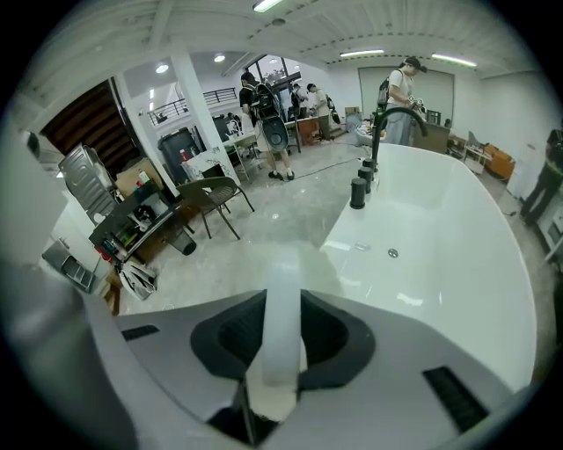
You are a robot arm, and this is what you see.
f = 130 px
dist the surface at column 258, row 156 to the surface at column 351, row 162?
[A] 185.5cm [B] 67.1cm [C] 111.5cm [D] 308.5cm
A
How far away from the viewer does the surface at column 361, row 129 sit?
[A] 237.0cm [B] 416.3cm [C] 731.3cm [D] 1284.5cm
A
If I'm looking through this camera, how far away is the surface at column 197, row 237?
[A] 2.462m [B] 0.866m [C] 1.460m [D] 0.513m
C
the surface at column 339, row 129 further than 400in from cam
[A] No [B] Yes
A
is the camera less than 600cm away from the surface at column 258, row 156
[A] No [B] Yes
B
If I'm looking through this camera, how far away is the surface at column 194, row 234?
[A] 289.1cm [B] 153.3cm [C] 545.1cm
B
